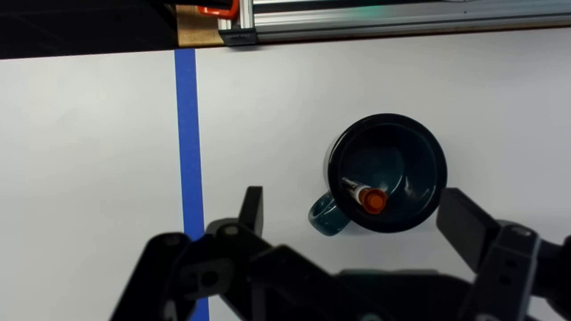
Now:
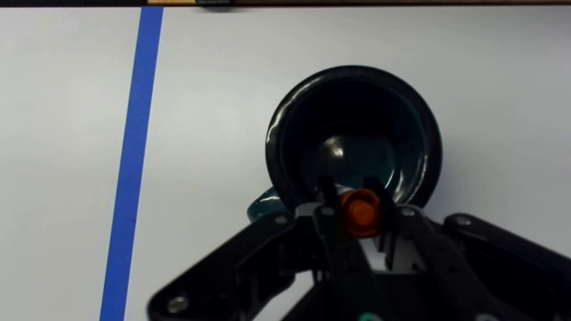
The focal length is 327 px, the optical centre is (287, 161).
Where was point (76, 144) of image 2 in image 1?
[137, 174]
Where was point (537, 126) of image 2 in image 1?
[491, 125]
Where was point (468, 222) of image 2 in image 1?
on the gripper
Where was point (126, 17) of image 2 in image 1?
[163, 59]
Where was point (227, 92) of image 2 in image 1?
[262, 118]
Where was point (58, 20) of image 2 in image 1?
[96, 65]
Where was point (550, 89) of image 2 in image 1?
[499, 97]
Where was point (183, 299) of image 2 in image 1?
on the gripper
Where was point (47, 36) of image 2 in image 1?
[89, 81]
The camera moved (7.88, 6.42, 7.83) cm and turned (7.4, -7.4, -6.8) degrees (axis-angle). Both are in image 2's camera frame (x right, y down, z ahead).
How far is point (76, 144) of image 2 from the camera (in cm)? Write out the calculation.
Match in image 1: (137, 174)
Lens distortion: small
With the camera's turn undone = (137, 174) rotated by (-7.4, 7.4, 6.8) degrees = (181, 200)
Shift in x = 181 − 76 = 105 px
Pixels from centre = 181 − 287 = -106 px
Depth = (focal length × move right − pixels from centre × move ahead) ÷ shift = (327 × 7.88 − (-106) × 7.83) ÷ 105 = (2576.76 − (-829.98)) ÷ 105 = 3406.74 ÷ 105 = 32.4 cm
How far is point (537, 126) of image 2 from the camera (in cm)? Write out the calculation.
Match in image 1: (491, 125)
Lens distortion: small
With the camera's turn undone = (491, 125) rotated by (-7.4, 7.4, 6.8) degrees = (555, 195)
Shift in y = 195 − 126 = 69 px
Pixels from centre = 195 − 161 = 34 px
Depth = (focal length × move down − pixels from centre × move ahead) ÷ shift = (327 × 6.42 − 34 × 7.83) ÷ 69 = (2099.34 − 266.22) ÷ 69 = 1833.12 ÷ 69 = 26.6 cm
